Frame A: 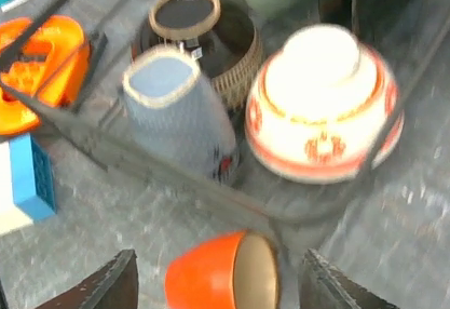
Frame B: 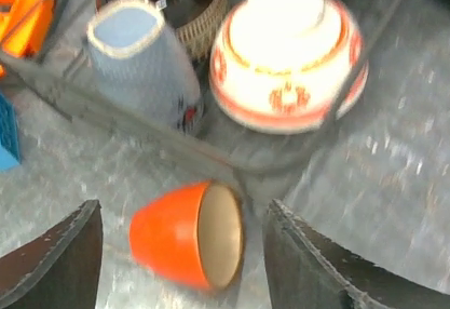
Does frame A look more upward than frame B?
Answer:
Yes.
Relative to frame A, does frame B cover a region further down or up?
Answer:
Down.
